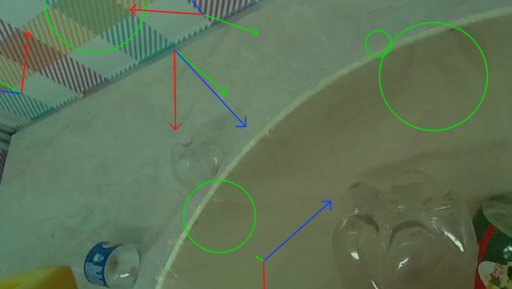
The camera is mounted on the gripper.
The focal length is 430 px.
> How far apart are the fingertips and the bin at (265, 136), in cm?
8.3 centimeters.
